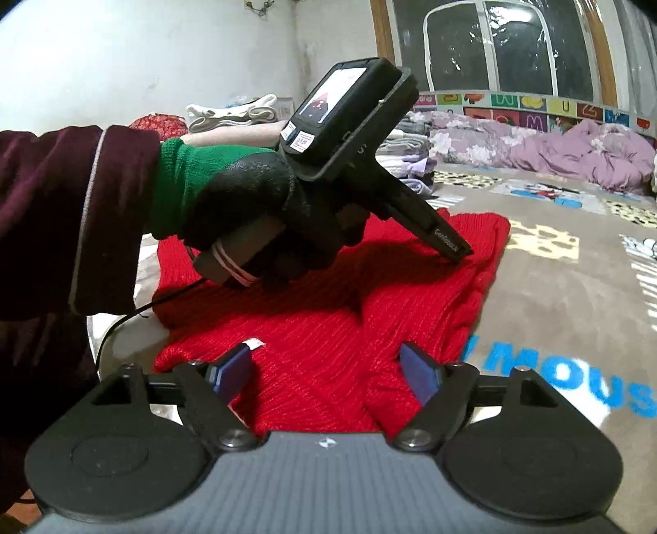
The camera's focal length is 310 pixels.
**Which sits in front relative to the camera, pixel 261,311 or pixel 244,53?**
Going with pixel 261,311.

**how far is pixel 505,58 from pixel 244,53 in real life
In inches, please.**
Best guess: 67.7 inches.

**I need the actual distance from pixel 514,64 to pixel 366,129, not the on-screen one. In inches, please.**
My estimate is 70.9 inches.

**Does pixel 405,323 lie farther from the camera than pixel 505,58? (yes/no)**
no

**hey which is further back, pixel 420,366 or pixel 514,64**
Pixel 514,64 is farther.

